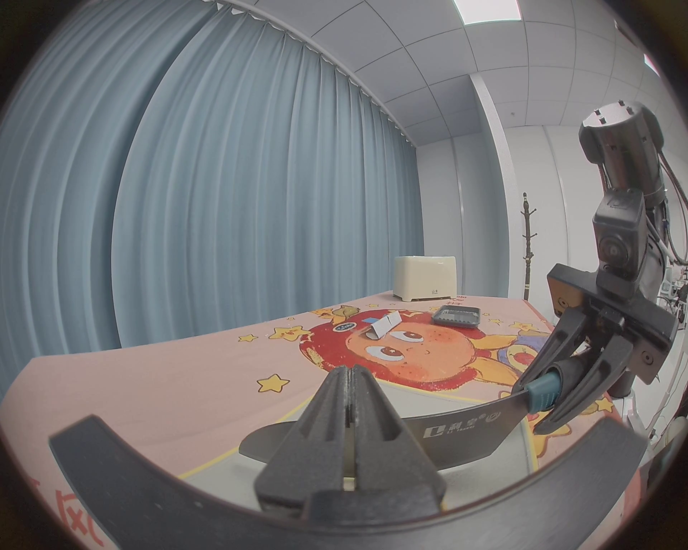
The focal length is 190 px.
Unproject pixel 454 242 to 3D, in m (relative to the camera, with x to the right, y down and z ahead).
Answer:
(1.574, -0.449, 2.375)

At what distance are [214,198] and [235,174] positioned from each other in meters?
0.19

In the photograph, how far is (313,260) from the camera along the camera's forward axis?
112.7cm

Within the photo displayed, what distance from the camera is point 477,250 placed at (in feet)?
7.09

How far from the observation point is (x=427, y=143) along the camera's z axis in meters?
2.46

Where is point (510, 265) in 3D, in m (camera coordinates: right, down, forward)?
(1.385, -0.074, 1.222)

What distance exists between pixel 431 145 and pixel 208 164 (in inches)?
122.41

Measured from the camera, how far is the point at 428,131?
7.161 feet

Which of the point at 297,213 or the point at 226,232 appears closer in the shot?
the point at 226,232

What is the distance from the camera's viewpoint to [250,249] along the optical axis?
2.779 ft

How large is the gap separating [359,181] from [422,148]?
2033mm

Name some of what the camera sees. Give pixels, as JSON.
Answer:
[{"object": "teal-collared dark handle", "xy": [544, 392]}]

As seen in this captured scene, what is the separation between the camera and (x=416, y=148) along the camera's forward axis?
259.3 cm

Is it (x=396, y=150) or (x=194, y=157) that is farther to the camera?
(x=396, y=150)

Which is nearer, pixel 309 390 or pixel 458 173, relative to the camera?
pixel 309 390

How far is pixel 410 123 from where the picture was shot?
6.770 feet

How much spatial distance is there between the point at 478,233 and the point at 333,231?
2088mm

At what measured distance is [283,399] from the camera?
0.16 metres
